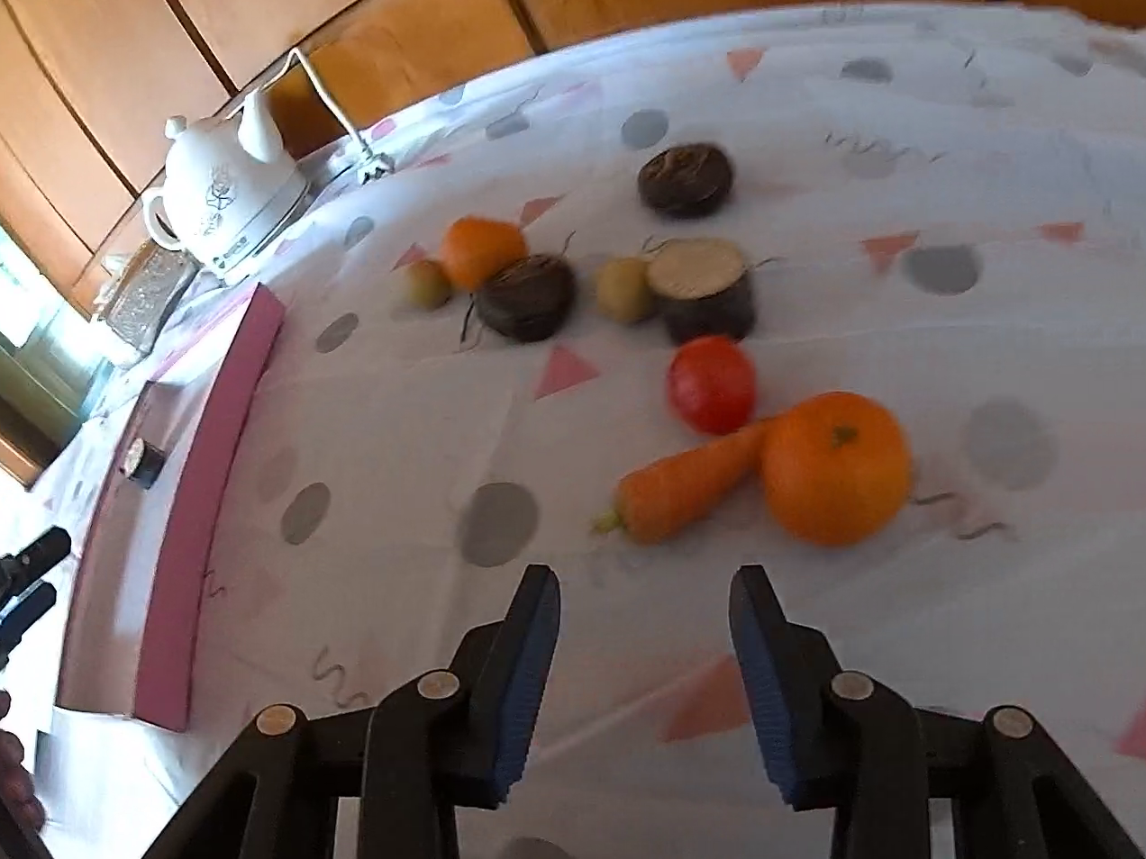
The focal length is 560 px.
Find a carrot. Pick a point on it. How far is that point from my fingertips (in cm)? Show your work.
Where the fingertips would meet: pixel (647, 584), depth ~ 12.9 cm
Carrot: pixel (672, 492), depth ~ 14.4 cm
Ahead = object depth - fingertip depth = 14.4 - 12.9 = 1.5 cm
Right of the fingertips ~ 0.7 cm
Down from the fingertips ~ -2.1 cm
Distance = sqrt(ahead**2 + right**2 + down**2) = sqrt(1.5**2 + 0.7**2 + (-2.1)**2) = 2.7 cm
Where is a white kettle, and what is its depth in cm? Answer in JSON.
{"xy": [231, 187], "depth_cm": 38.3}
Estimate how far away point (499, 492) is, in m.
0.182
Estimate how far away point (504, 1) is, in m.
0.350
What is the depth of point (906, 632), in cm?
11.9
